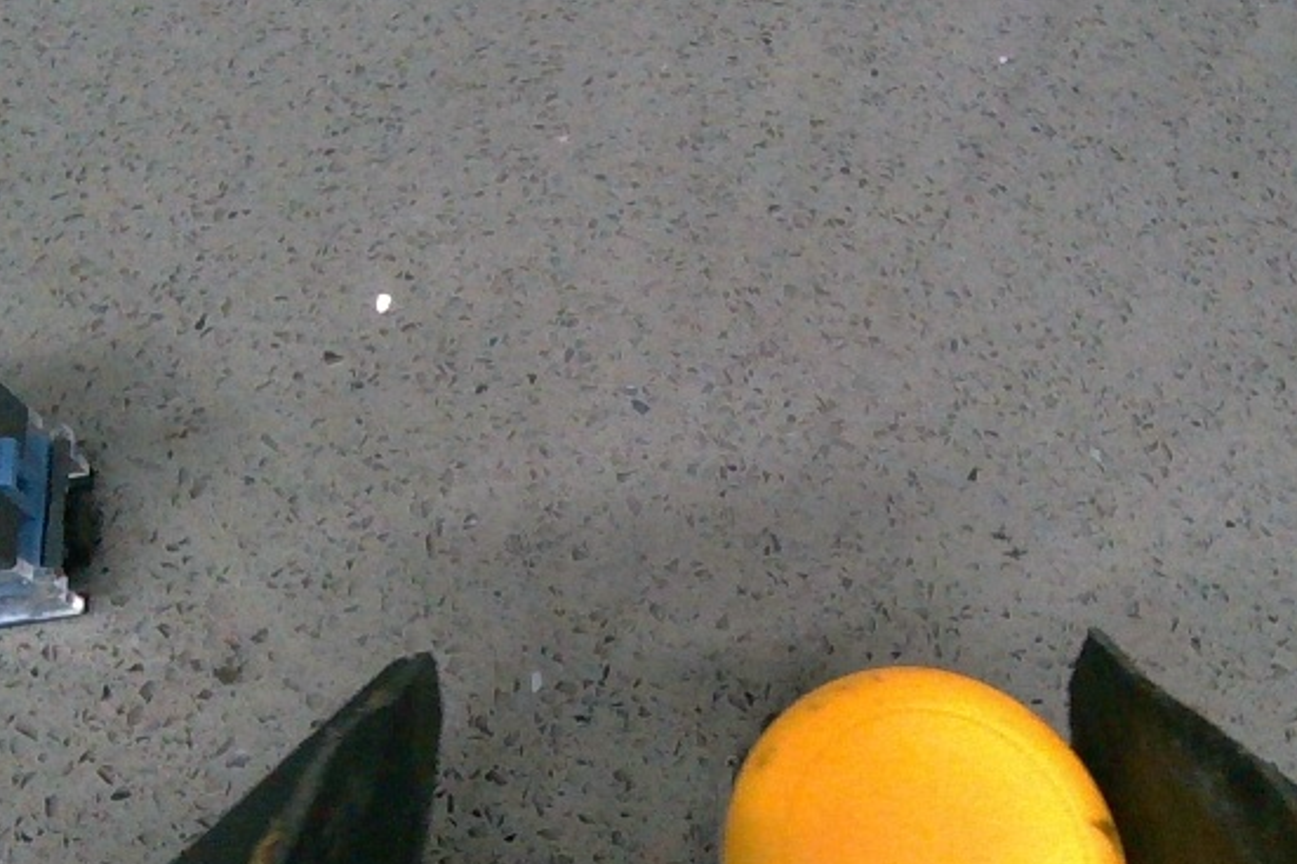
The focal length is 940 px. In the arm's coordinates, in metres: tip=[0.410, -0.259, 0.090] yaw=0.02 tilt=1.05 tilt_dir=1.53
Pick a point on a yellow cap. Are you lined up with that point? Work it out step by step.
Yellow cap: pixel (928, 853)
Going straight down, the gripper lands at: (657, 800)
Offset right in the picture ≈ 0.014 m
Offset up in the picture ≈ -0.019 m
Picture right, in the arm's axes = (cos(yaw), sin(yaw)) = (cos(0.02), sin(0.02)) = (1.000, 0.020)
Picture up, in the arm's axes = (-sin(yaw), cos(yaw)) = (-0.020, 1.000)
Move = offset right × picture right + offset up × picture up = 0.014 × (1.000, 0.020) + (-0.019) × (-0.020, 1.000) = (0.014, -0.019) m
New position = tip + move = (0.410, -0.259) + (0.014, -0.019) = (0.424, -0.278) m
Length of the move = √(0.014² + (-0.019)²) = 0.024 m
Lined up (within 0.02 m)? 0.024 ≥ 0.02, so no
